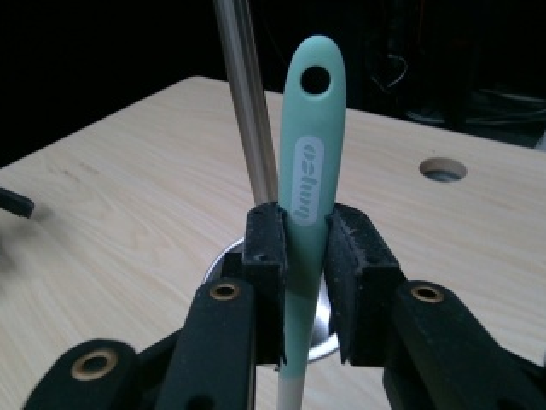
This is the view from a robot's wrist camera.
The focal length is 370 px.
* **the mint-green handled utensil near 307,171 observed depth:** 8.8 cm
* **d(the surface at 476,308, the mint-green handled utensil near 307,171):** 25.0 cm
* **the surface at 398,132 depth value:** 46.8 cm
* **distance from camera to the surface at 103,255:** 37.6 cm
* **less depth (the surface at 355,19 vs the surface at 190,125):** the surface at 190,125
